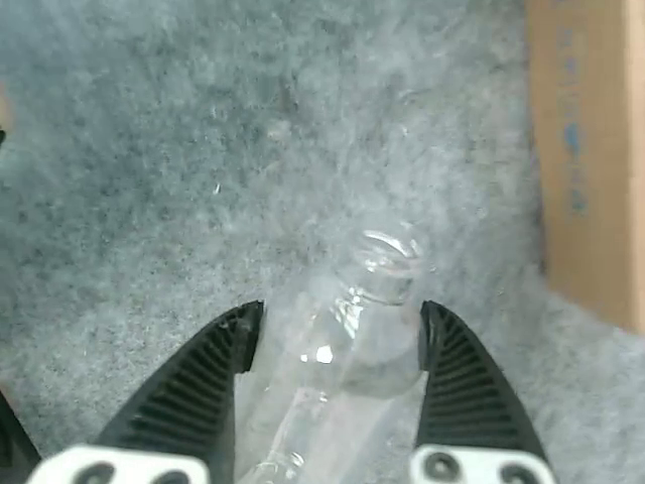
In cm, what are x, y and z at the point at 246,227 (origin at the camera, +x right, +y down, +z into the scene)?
(-3.4, -0.6, 17.8)

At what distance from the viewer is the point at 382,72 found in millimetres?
170

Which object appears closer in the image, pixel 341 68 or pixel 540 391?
pixel 341 68

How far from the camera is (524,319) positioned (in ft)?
0.649

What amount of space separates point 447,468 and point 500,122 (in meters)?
0.140

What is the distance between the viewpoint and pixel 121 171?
0.168 m

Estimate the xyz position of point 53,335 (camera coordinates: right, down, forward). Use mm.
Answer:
(-110, 36, 180)

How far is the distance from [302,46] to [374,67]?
27 mm

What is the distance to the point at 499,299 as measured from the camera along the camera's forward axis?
195mm

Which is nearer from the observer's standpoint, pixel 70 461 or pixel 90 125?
pixel 70 461

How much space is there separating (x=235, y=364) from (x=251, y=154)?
0.090 meters

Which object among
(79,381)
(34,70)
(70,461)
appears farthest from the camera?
(79,381)

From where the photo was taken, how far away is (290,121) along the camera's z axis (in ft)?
0.560

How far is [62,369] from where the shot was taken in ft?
0.602

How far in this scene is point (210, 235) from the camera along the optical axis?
0.177m

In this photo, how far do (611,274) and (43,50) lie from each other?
0.208 meters

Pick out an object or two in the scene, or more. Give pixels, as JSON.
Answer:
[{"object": "uncapped clear bottle", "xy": [375, 338]}]

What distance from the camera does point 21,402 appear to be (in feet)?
0.603
